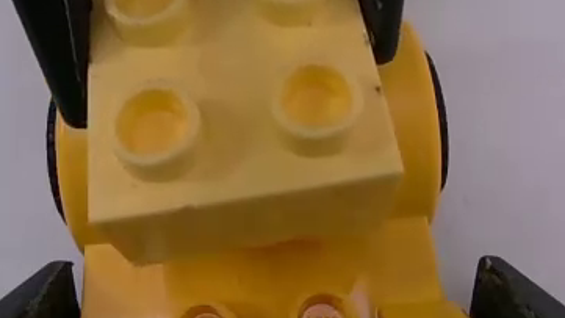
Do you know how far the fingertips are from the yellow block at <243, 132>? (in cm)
Distance is 4 centimetres.
